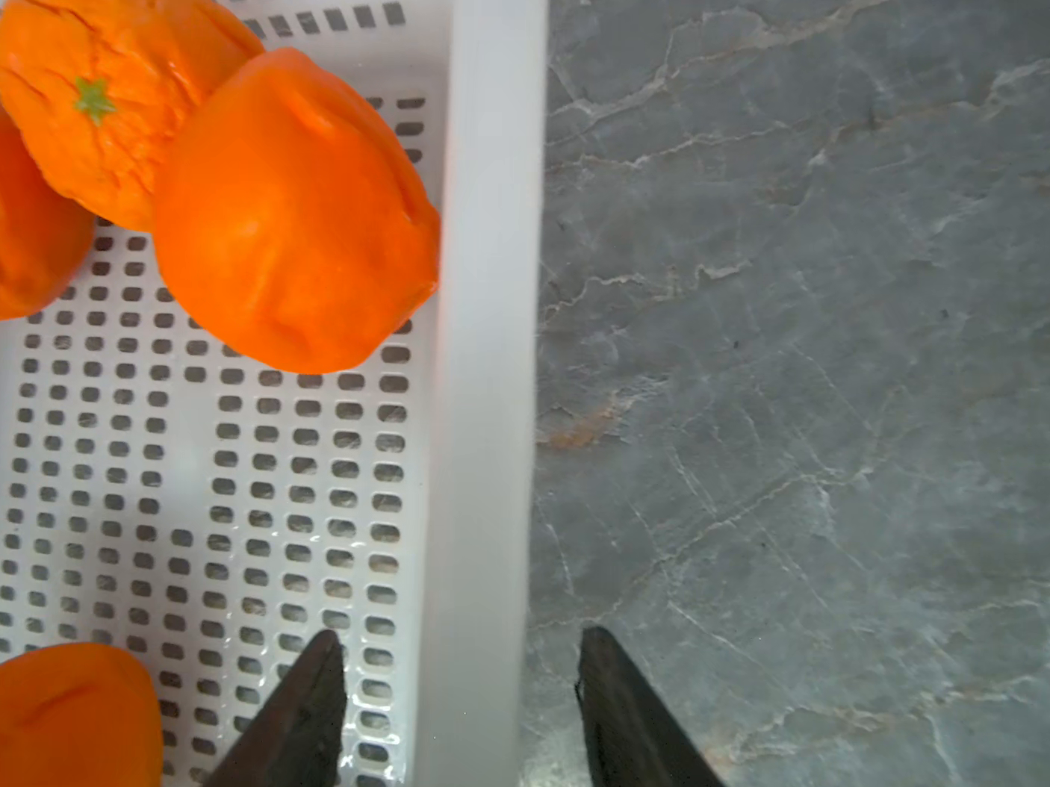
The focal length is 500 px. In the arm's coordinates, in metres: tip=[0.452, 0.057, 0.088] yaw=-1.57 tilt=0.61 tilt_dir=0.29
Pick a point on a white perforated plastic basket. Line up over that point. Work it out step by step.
White perforated plastic basket: pixel (62, 476)
Going straight down, the gripper lands at: (467, 652)
Gap right in the picture ≈ -0.186 m
Gap up in the picture ≈ 0.021 m
Picture right, in the arm's axes = (cos(yaw), sin(yaw)) = (cos(-1.57), sin(-1.57)) = (0.001, -1.000)
Picture up, in the arm's axes = (-sin(yaw), cos(yaw)) = (1.000, 0.001)
Move = gap right × picture right + gap up × picture up = -0.186 × (0.001, -1.000) + 0.021 × (1.000, 0.001) = (0.021, 0.186) m
Target = tip + move = (0.452, 0.057) + (0.021, 0.186) = (0.473, 0.243) m
Distance to move = √(0.021² + 0.186²) = 0.187 m
Lined up already (within 0.02 m)? 0.187 ≥ 0.02, so no
